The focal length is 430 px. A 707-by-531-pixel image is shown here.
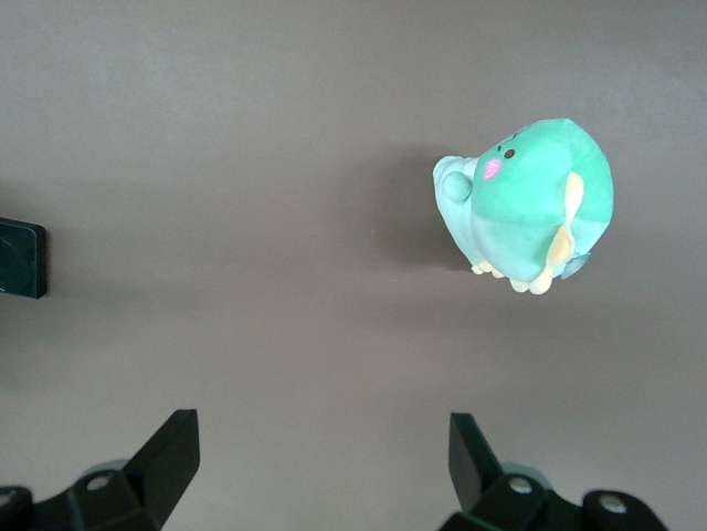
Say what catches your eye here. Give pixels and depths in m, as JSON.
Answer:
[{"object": "green plush toy", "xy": [530, 204], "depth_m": 0.305}]

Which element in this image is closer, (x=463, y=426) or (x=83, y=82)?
(x=463, y=426)

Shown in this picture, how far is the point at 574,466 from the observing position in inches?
22.52

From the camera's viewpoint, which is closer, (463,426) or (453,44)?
(463,426)

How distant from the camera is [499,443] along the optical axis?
22.12 inches

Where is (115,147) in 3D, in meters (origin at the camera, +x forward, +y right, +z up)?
(0.456, -0.259, 0.128)

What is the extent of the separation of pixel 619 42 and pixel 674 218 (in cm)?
20.5

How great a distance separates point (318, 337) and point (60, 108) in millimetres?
373

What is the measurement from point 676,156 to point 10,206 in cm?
74.0

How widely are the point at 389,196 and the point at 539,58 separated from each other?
0.686 ft

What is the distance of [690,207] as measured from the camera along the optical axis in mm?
482

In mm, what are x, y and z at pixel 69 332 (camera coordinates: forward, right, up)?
(513, -348, -79)

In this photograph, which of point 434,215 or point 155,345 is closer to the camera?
point 434,215

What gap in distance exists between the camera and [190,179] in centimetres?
46.6

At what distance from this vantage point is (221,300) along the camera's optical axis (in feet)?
1.654

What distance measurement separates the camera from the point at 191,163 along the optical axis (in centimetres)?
46.1

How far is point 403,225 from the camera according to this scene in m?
0.483

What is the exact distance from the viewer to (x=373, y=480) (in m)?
0.577
